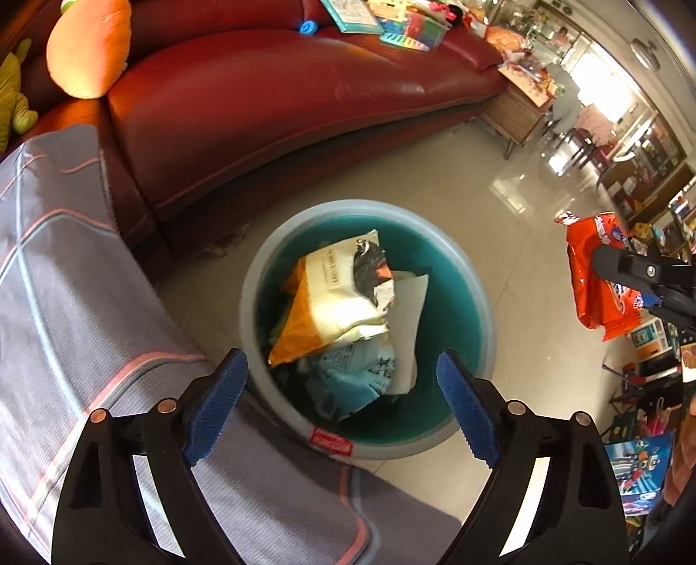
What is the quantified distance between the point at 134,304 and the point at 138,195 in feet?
0.69

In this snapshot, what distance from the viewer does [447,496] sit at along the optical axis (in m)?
0.52

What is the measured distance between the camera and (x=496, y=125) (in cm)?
124.7

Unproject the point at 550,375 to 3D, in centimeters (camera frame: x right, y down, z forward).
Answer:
(80.9, 35.6, 74.6)

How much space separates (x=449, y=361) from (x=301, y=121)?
0.44m

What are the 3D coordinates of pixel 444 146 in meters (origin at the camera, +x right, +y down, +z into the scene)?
(0.531, -0.695, 1.162)

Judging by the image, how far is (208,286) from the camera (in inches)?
24.00

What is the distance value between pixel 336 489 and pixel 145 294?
217mm

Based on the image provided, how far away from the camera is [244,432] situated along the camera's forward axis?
0.417ft

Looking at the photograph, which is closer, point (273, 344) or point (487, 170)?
point (273, 344)

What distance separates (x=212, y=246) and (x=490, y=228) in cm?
101.3

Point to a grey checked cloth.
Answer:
[87, 326]

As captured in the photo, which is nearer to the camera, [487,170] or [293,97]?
[293,97]

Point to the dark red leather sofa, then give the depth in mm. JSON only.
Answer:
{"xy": [283, 109], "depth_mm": 365}

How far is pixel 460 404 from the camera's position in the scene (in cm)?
8.4

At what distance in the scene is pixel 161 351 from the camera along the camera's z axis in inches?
5.03

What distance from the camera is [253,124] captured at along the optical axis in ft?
1.12

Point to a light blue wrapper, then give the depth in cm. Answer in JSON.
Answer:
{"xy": [355, 383], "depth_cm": 18.5}

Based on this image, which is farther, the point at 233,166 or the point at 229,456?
the point at 233,166

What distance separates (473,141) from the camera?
130.7 cm
